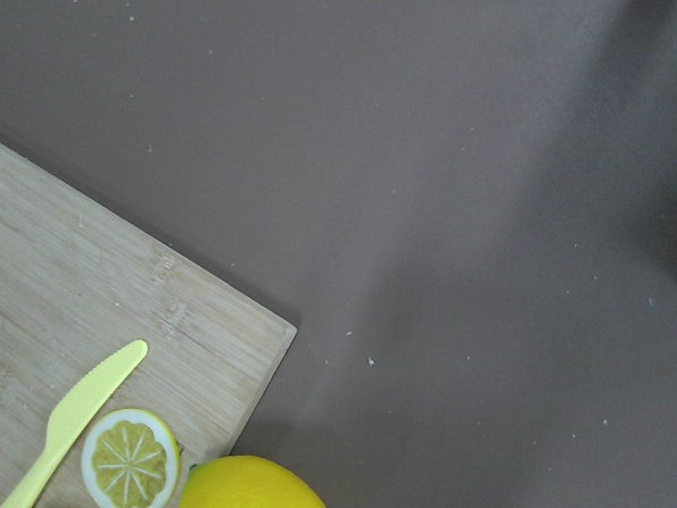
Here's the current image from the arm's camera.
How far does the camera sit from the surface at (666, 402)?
Close to 253mm.

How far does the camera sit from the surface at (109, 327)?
Close to 311mm.

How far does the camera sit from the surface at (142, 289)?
Close to 310mm.

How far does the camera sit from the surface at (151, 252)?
Close to 312mm.

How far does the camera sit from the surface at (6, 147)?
Close to 351mm.

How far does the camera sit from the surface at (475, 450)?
Close to 271mm.

